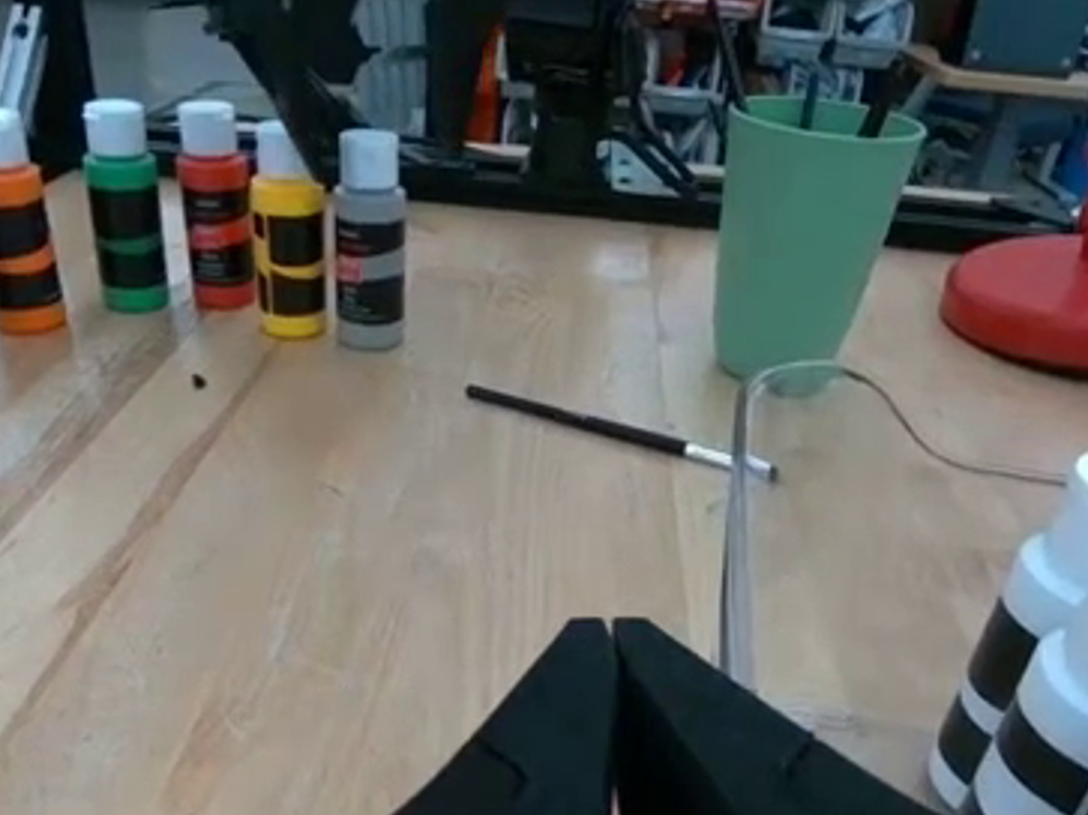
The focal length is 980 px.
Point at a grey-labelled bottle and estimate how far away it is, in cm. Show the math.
Location: (370, 199)
Edges: (365, 129), (373, 348)
Apparent span = sqrt((373 - 365)^2 + (348 - 129)^2) = 219 px
Physical span ≈ 10.3 cm
Distance = focal length * physical span / apparent span = 980 * 10.3 / 219 = 46.1 cm
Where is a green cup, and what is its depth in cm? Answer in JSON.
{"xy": [816, 181], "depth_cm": 41.7}
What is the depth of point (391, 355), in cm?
48.2
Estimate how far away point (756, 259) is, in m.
0.448
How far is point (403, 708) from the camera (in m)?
0.285
